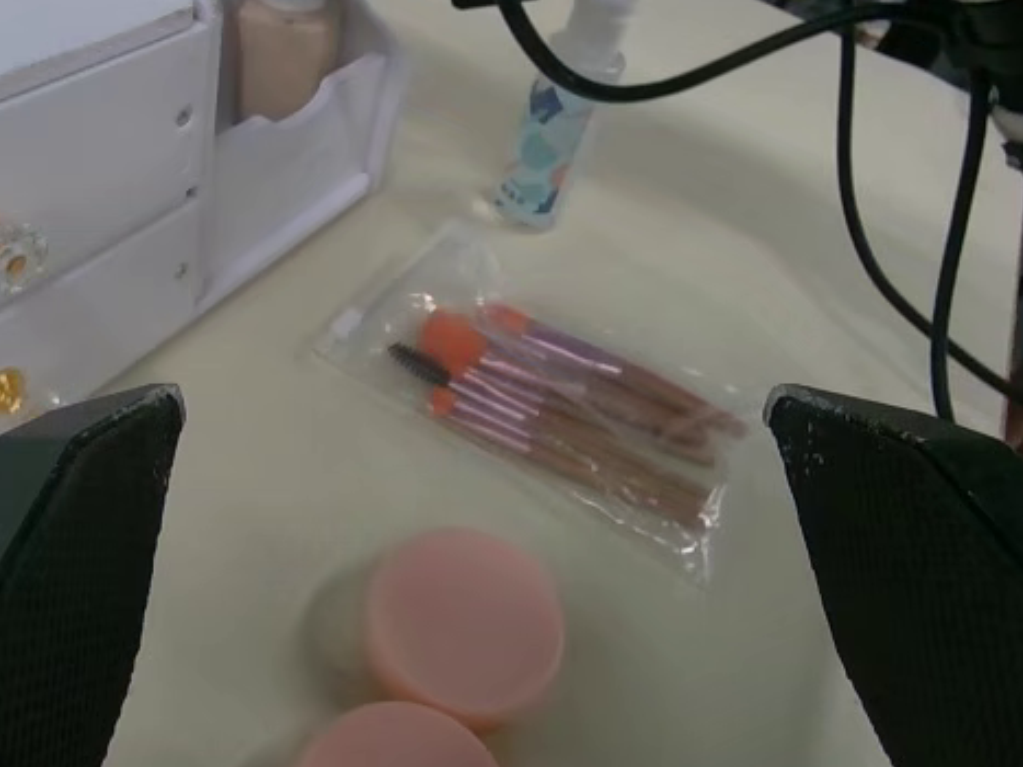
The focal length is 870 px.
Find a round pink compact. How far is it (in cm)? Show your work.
Position in the image: (465, 621)
Edge pixels: (371, 586), (560, 664)
Span in pixels = sqrt((560 - 371)^2 + (664 - 586)^2) = 204 px
Physical span: about 5.4 cm
Depth = focal length * physical span / span in pixels = 870 * 5.4 / 204 = 23.0 cm
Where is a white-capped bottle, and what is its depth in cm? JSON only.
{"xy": [557, 117], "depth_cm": 34.2}
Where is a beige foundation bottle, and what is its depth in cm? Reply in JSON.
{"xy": [290, 25], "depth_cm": 29.1}
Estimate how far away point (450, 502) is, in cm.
27.2
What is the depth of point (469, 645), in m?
0.23
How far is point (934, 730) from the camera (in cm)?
7.1
